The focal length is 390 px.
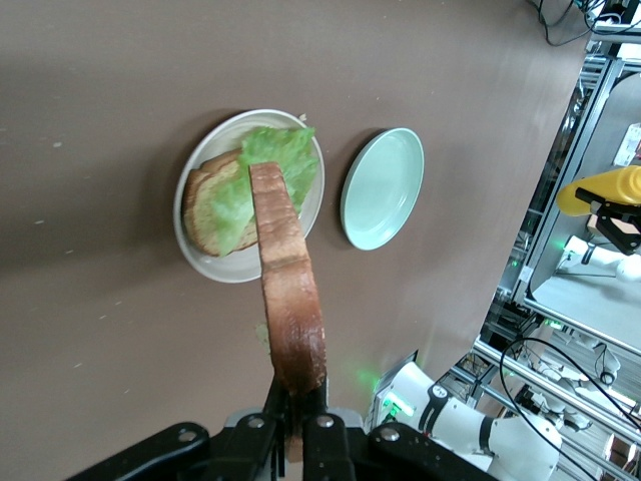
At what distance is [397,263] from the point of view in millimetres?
791

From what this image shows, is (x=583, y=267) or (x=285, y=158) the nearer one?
(x=285, y=158)

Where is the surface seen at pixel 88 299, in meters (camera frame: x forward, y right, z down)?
(0.358, -0.219, 0.051)

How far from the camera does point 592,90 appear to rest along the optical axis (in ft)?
5.40

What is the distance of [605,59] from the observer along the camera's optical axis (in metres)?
1.60

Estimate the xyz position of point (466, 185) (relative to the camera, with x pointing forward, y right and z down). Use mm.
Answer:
(896, 329, -136)

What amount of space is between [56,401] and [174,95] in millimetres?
313

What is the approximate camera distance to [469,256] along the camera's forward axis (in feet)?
3.65

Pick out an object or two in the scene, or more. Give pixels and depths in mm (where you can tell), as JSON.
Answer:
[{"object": "lettuce", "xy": [269, 155]}, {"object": "plate", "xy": [199, 263], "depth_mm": 409}]

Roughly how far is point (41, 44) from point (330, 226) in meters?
0.39

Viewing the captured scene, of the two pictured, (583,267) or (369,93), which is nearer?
(369,93)

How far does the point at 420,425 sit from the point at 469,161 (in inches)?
25.77

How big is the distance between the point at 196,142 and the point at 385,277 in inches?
19.65

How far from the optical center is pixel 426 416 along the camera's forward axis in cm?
96.0

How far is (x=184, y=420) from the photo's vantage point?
517 millimetres

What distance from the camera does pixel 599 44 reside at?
62.18 inches

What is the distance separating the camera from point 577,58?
112.5cm
